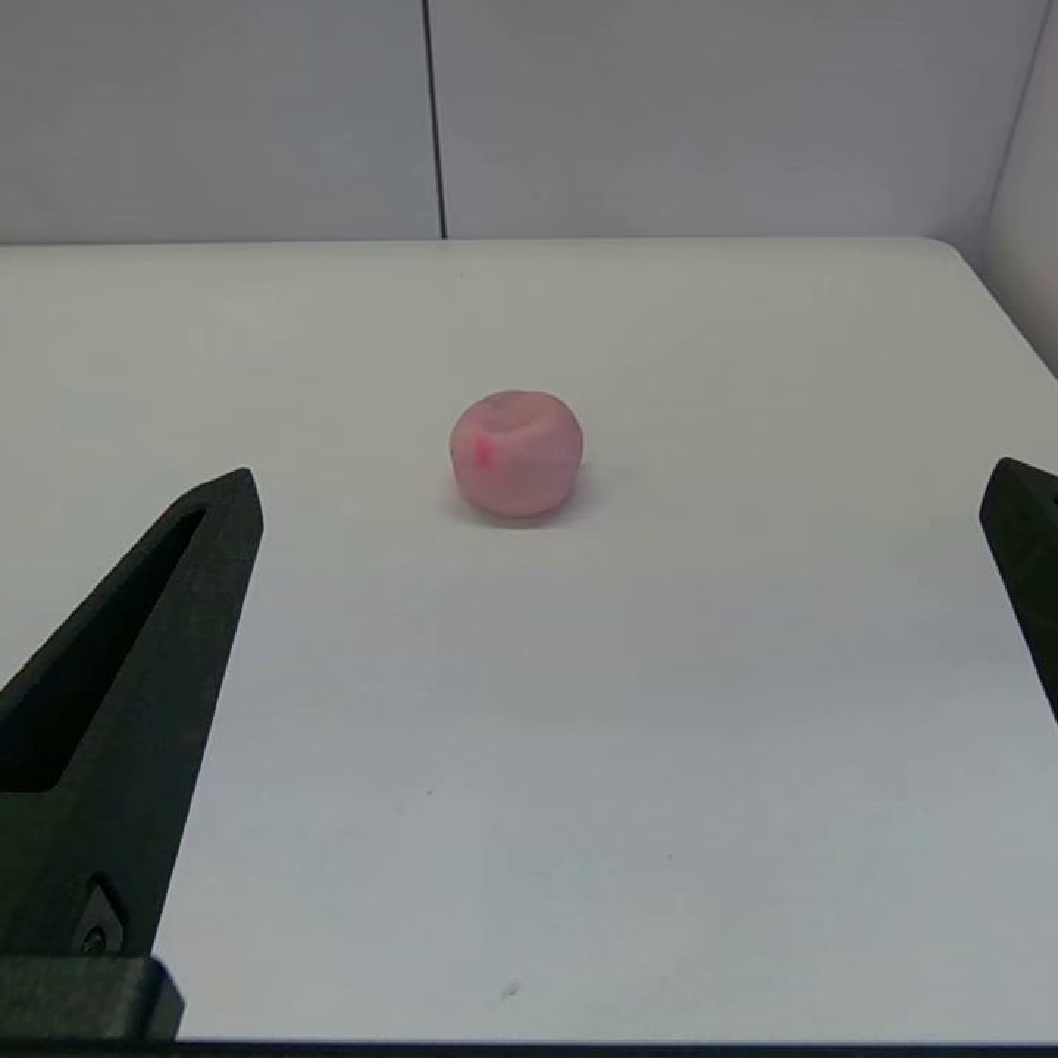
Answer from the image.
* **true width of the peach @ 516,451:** 2.3 in
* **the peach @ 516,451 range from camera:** 15.8 in
